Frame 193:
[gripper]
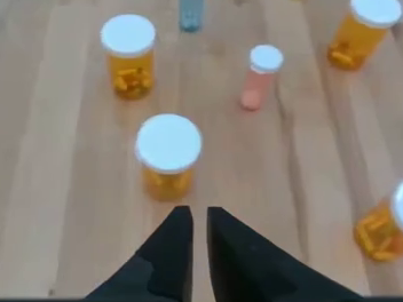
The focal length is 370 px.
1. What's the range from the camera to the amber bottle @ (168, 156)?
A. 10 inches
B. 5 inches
A
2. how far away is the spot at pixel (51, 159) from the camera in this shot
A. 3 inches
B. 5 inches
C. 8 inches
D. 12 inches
D
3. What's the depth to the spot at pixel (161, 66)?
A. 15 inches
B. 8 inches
A
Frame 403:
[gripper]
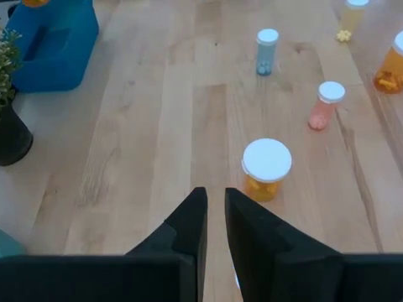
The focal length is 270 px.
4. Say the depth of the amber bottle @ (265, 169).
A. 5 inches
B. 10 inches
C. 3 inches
B
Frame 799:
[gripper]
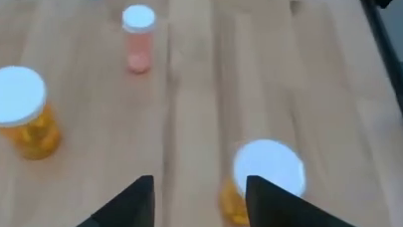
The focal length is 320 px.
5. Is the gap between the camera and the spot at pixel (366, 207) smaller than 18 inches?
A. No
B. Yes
B
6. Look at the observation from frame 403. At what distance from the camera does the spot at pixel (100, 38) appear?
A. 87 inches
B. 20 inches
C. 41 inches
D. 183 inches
B
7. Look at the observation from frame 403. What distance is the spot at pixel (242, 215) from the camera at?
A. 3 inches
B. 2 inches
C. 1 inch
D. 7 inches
A
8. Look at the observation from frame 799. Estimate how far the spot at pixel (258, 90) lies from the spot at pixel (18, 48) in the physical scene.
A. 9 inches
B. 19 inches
A
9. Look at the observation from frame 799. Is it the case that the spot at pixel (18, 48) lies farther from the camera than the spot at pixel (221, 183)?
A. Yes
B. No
A
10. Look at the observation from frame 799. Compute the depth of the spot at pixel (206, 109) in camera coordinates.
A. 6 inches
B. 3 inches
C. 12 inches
C
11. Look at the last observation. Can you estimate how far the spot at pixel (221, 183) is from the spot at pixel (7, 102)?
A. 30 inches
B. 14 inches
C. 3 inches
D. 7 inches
D
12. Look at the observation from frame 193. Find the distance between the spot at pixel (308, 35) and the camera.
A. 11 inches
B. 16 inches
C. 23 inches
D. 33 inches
B
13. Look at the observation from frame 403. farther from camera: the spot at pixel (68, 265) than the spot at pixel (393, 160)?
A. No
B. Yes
A
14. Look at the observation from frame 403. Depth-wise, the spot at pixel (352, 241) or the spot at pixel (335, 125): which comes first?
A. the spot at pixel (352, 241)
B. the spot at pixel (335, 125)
A
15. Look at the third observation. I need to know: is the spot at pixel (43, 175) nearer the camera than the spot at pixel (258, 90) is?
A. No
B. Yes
B
